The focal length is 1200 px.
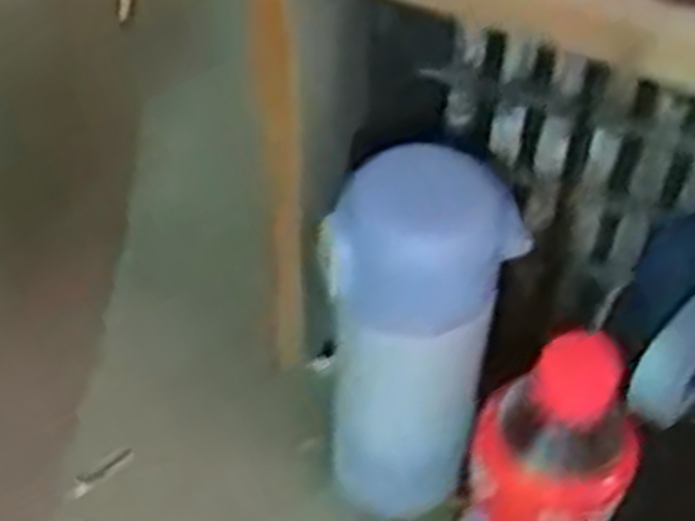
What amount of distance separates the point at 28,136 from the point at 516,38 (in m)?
0.38

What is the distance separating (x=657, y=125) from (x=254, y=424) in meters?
0.28

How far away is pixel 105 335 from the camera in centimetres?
71.3

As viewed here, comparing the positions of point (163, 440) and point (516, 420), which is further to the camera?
point (163, 440)

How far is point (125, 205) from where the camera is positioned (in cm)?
76.7

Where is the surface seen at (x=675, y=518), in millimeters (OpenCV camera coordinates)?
(173, 137, 630)

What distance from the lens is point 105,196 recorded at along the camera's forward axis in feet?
2.50

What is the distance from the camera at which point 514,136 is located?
55.6 cm

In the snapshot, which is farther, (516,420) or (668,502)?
(668,502)

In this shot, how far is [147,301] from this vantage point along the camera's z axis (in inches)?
28.55

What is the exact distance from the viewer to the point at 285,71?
52.3 cm

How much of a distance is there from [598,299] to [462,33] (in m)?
0.16

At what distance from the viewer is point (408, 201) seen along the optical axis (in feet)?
1.64

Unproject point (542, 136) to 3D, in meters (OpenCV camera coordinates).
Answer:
(0.086, -0.054, 0.547)

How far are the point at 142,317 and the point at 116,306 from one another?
0.70 inches

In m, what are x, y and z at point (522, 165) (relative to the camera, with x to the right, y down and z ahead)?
(0.080, -0.042, 0.562)

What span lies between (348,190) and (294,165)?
62mm

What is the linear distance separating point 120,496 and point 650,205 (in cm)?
32.5

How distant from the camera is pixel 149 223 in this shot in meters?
0.76

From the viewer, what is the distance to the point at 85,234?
747mm
